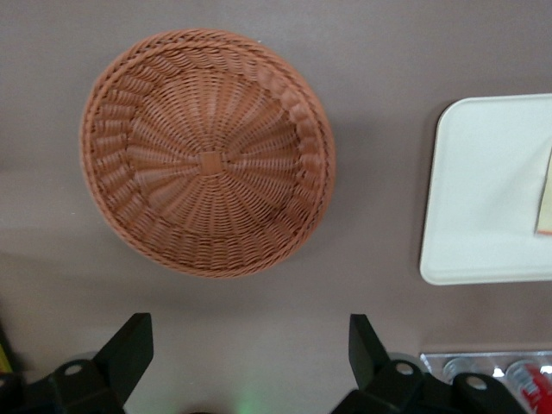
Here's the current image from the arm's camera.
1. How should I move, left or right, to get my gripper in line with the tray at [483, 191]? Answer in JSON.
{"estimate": "right"}
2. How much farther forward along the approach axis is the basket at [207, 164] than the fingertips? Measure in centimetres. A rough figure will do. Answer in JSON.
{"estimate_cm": 28}
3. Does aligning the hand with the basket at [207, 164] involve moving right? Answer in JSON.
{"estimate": false}
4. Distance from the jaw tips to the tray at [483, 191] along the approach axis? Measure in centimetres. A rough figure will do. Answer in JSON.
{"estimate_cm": 29}
